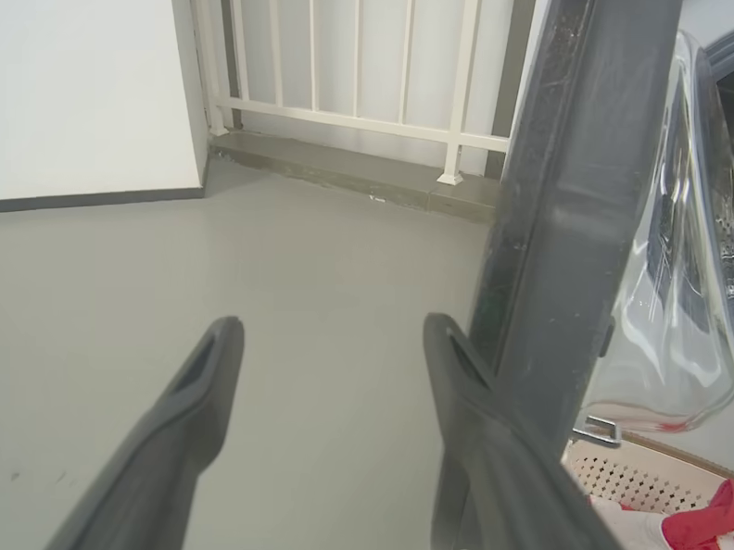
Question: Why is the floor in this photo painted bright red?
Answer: The floor is not bright red; it is grey.

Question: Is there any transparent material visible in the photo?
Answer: Yes, there is clear plastic on the right side.

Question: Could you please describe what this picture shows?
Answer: The picture shows two dark gripper fingers above a smooth grey floor, with a pale barred railing and white walls behind, and a dark upright post, clear plastic and a perforated basket on the right.

Question: I want to know how far pixel (444, 167) is from the camera. Measure in cm. No need to be exact.
Answer: About 151 cm from the camera.

Question: Is the white barred railing @ (359, 26) in excess of 300 cm from the lens? Answer yes or no.
Answer: No

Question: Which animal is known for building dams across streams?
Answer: The beaver is known for building dams across streams.

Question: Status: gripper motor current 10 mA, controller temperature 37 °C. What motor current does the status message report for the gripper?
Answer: The reported gripper motor current is 10 mA.

Question: How far into the scene is the point @ (341, 176), counting from the camera in cm? No need to be exact.
Answer: 157 cm from the camera.

